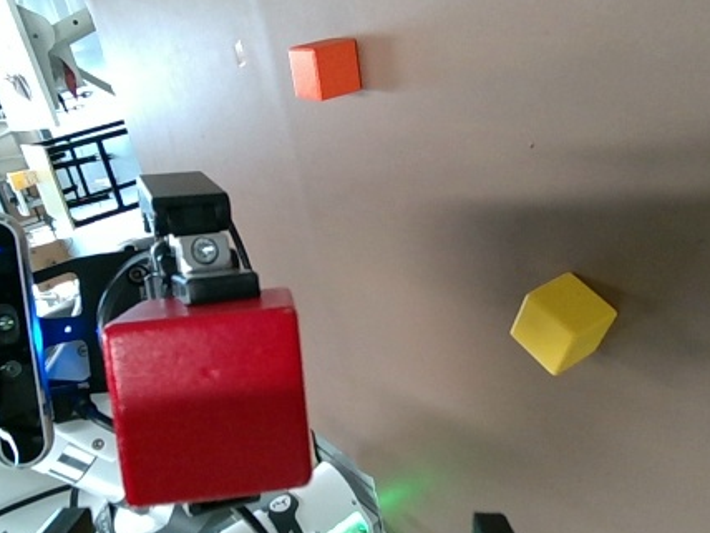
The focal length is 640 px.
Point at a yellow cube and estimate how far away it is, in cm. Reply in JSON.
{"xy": [561, 322], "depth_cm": 44.8}
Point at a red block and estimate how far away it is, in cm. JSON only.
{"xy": [208, 396], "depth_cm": 16.3}
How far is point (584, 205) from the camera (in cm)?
45.4
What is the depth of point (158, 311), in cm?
17.5
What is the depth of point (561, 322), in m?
0.448
